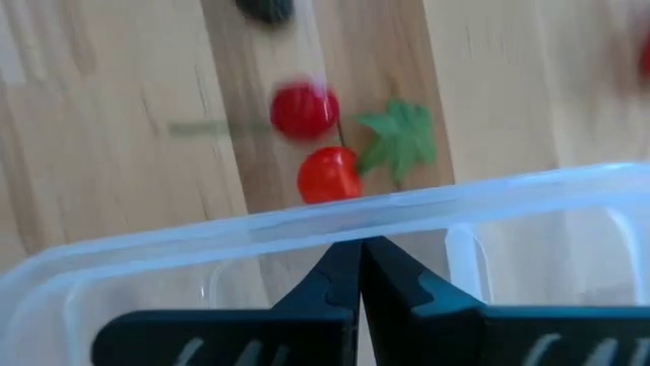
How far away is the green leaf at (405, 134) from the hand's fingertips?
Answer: The gap is 2.0 in.
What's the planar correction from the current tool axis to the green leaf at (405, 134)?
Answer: It's 0.8 in to the right and 1.1 in up.
